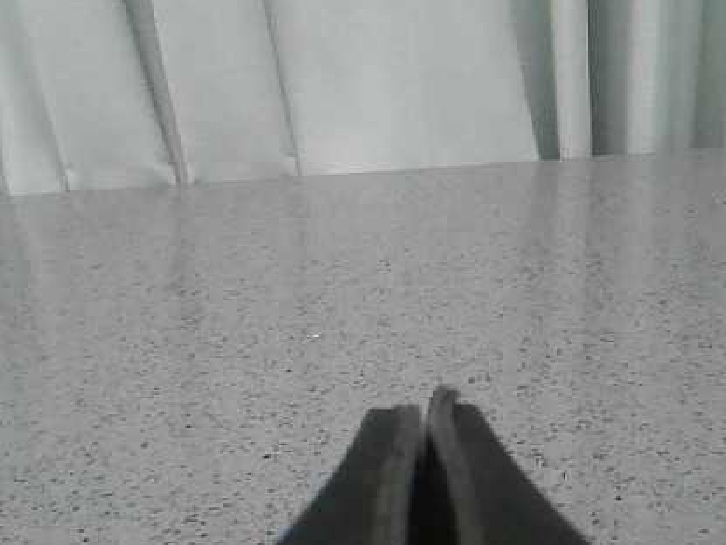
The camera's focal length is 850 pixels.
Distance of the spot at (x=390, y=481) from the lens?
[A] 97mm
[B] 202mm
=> A
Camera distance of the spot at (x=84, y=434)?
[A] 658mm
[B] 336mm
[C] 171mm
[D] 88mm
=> B
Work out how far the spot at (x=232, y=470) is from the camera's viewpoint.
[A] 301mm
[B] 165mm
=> A
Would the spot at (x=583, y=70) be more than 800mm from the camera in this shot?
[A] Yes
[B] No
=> B
